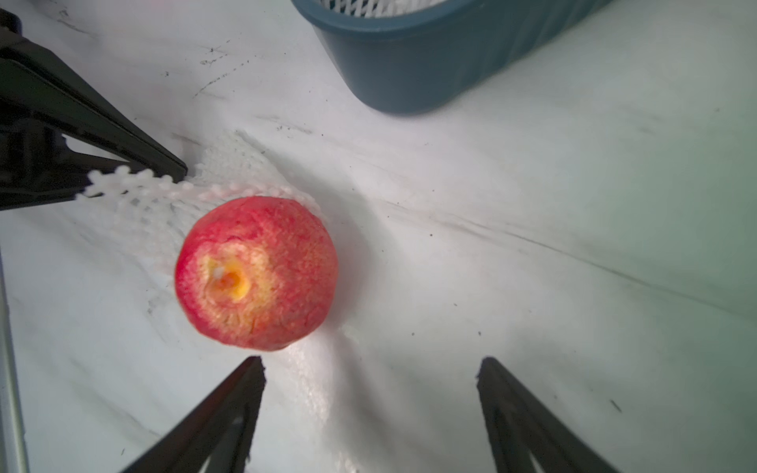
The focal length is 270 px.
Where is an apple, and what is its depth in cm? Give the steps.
Location: (256, 265)
Opposite edges: (178, 258), (335, 285)
Apparent span = sqrt((335 - 178)**2 + (285 - 258)**2) = 159 px
Actual span ~ 6.0 cm
Distance from the camera = focal length * actual span / apparent span = 270 * 6.0 / 159 = 10.2 cm
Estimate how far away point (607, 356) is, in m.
0.109
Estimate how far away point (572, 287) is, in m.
0.118
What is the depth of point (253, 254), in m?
0.095
